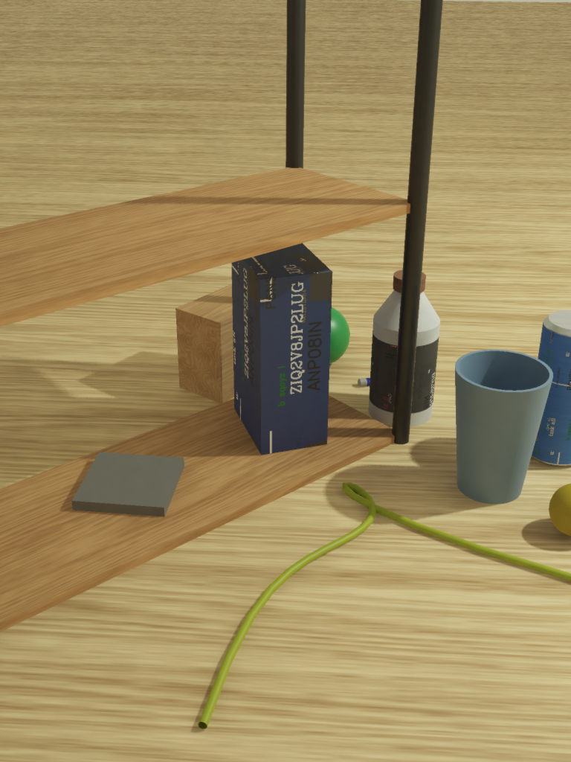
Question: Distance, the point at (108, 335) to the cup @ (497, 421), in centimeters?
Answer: 51.8 cm

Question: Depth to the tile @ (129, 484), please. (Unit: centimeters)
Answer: 78.8 cm

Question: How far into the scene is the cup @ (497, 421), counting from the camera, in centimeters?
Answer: 75.0 cm

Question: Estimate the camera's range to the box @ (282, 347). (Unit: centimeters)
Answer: 80.6 cm

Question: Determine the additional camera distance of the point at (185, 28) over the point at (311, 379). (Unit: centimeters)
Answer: 288.1 cm

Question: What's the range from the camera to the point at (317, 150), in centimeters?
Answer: 191.6 cm

